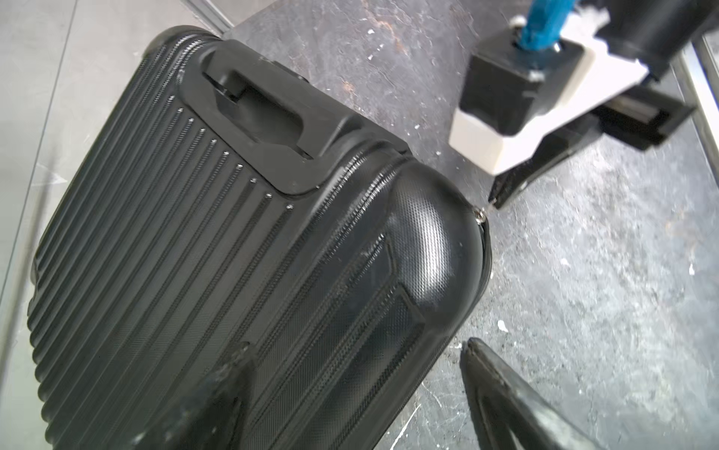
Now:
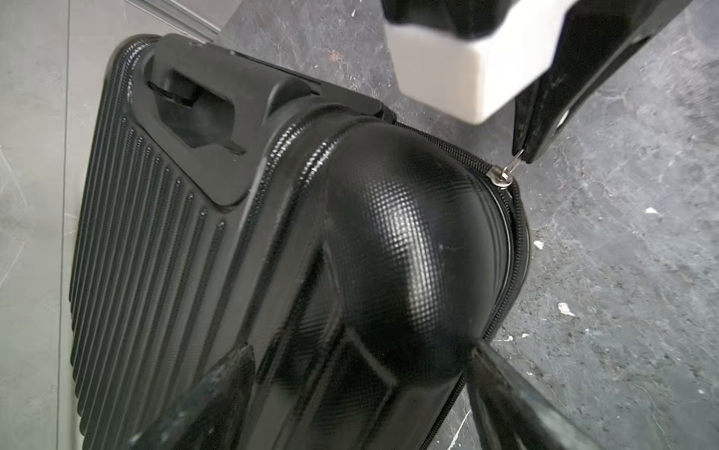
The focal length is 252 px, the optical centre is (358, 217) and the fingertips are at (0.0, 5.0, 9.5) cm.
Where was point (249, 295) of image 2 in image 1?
[315, 261]
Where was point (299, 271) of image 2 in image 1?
[364, 248]
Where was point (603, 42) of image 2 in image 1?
[549, 151]
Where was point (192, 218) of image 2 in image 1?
[252, 198]
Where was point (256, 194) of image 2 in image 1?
[325, 192]
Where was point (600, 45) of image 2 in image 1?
[548, 152]
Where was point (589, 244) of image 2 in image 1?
[524, 279]
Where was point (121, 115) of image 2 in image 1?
[166, 93]
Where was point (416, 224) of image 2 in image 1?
[446, 230]
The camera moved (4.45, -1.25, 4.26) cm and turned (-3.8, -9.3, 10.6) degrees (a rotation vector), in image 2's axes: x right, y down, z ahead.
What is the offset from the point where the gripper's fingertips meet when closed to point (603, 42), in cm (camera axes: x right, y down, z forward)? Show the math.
In image 1: (549, 151)
Lens distortion: small, but non-square pixels can throw off triangulation
Estimated depth ≈ 9.1 cm
Right of the camera ≈ 8.9 cm
Down from the camera ≈ -5.9 cm
From the fingertips = (right, down, depth) - fingertips = (8.9, -5.9, 9.1) - (0.0, 5.0, 9.5) = (8.9, -10.9, -0.4) cm
Would the fingertips close on that exact spot? no
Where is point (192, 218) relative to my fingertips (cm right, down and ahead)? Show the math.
In image 1: (252, 198)
Lens distortion: small
Corrected for the turn = (252, 198) rotated by (3.8, 9.3, -10.6) degrees = (294, 198)
Shift in x = 294 - 192 = 102 px
Pixels from centre = 294 - 358 = -64 px
Depth = (focal length · move right - pixels from centre · move ahead) / shift = (252 · 4.45 - (-64) · 4.26) / 102 = (1121.4 - (-272.64)) / 102 = 1394.04 / 102 = 13.7 cm
Right of the camera = (x - centre x) · depth / focal length = (192 - 358) · 13.7 / 252 = -9.0 cm
Down from the camera = (y - centre y) · depth / focal length = (218 - 217) · 13.7 / 252 = 0.1 cm
From the fingertips = (right, down, depth) - fingertips = (-9.0, 0.1, 13.7) - (0.0, 5.0, 9.5) = (-9.0, -4.9, 4.2) cm
Would the fingertips close on that exact spot? no
